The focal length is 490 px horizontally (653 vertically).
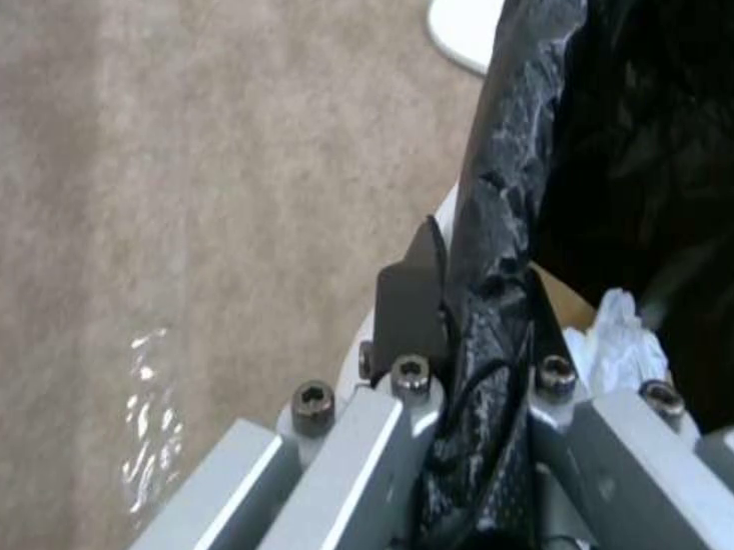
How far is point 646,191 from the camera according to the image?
0.186 metres

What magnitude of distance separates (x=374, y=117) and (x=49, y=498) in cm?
47.1

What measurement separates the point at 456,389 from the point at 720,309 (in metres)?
0.160

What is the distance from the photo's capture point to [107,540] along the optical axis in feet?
1.441

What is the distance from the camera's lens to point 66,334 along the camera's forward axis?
51.1 cm

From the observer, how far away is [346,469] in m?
0.081

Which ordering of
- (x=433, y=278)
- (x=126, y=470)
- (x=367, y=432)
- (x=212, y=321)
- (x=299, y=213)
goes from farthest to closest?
(x=299, y=213) > (x=212, y=321) > (x=126, y=470) > (x=433, y=278) > (x=367, y=432)

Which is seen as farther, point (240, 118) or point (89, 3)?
point (89, 3)

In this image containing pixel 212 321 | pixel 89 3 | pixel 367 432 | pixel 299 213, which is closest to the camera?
pixel 367 432

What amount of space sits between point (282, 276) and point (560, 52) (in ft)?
1.521

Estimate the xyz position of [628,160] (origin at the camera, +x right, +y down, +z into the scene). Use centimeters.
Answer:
(10.2, -3.4, 18.2)

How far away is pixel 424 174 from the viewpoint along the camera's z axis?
2.070ft

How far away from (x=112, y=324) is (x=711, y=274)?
0.518 metres

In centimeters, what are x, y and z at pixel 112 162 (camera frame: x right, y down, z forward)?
(-29.9, -10.0, 59.9)

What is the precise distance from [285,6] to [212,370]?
443mm

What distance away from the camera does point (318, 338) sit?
0.528 metres

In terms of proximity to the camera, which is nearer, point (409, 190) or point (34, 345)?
point (34, 345)

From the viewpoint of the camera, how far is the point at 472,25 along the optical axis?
70.9cm

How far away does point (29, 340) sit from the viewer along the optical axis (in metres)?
0.506

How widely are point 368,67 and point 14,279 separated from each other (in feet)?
1.515

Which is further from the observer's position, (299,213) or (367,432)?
(299,213)

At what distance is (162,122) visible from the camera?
24.79 inches

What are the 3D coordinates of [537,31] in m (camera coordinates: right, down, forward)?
(0.042, -0.045, 0.117)
